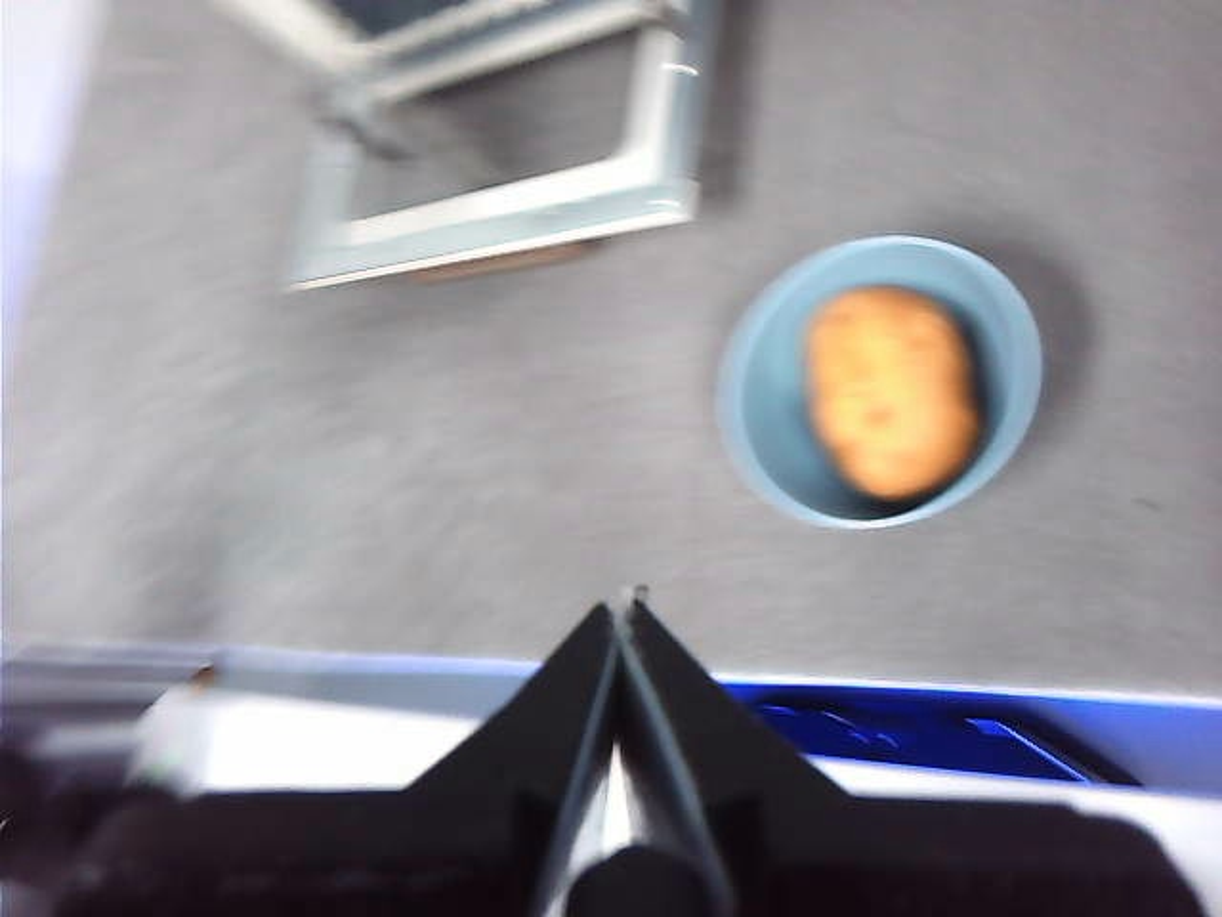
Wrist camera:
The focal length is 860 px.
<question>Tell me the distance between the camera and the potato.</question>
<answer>33.4 cm</answer>
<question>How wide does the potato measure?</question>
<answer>6.2 cm</answer>
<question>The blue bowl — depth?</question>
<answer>37.7 cm</answer>
